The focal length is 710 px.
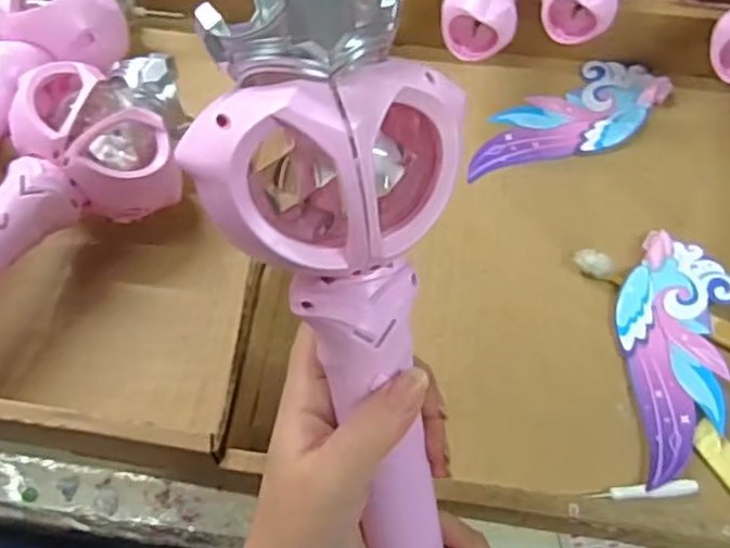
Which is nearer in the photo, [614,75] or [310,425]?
[310,425]

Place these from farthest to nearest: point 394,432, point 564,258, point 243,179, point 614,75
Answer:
point 614,75, point 564,258, point 394,432, point 243,179

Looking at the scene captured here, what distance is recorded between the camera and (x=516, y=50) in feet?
1.91

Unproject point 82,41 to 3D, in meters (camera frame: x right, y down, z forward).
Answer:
(-0.201, -0.165, 0.507)

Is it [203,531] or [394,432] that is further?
[203,531]

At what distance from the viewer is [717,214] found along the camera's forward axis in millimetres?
515

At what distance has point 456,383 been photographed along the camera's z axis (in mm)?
467

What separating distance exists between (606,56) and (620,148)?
8.5cm

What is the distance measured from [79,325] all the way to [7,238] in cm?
8.0

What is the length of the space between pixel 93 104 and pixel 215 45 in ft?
0.84

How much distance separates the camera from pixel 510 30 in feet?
1.60

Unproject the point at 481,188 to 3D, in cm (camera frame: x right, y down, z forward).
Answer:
(8.6, -6.3, 52.7)

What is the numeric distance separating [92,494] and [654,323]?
37.8 cm

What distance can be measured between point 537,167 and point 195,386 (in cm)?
29.2

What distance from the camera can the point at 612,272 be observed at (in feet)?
1.59

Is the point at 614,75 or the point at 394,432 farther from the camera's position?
the point at 614,75

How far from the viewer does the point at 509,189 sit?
52.5cm

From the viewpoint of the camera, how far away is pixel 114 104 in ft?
1.55

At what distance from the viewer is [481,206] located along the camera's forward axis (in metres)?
0.52

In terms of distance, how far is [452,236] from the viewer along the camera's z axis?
0.51 m

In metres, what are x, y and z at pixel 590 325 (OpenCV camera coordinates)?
(0.152, 0.035, 0.479)

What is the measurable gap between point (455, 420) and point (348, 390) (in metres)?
0.19

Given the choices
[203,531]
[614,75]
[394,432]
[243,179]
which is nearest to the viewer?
[243,179]
